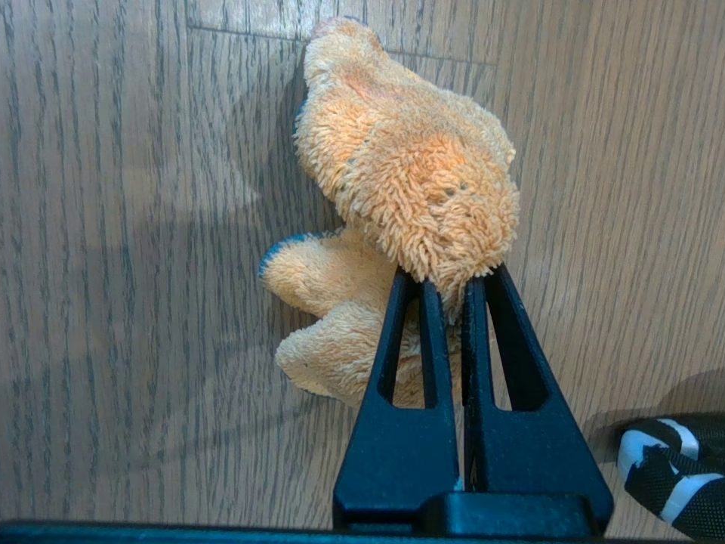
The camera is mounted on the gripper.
Give me the difference in range between the point at <704, 387> and the point at <299, 38>, the first being farther.
0.111m
Is the point at <692, 187> or is the point at <245, 53> the farther one from the camera?
the point at <692, 187>
Quick check: how far is the point at <704, 387> from the point at <692, 187>?
0.139m
Depth reading at the point at <242, 97>?
0.197m
Work out how far the point at <63, 299> is from the camera's viewpoint.
0.197m
